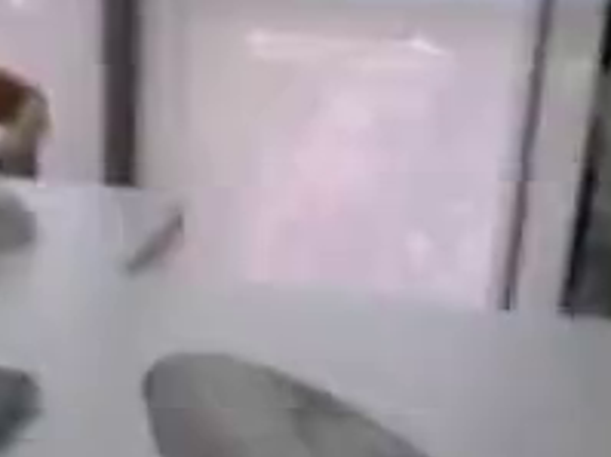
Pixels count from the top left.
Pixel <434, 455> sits 45.3 cm from the camera.
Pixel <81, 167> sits 187.7 cm from the camera.
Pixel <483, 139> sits 172.5 cm from the camera.
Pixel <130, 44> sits 178.8 cm from the camera.
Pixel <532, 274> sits 168.0 cm from the camera.
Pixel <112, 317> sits 58.3 cm from the camera.
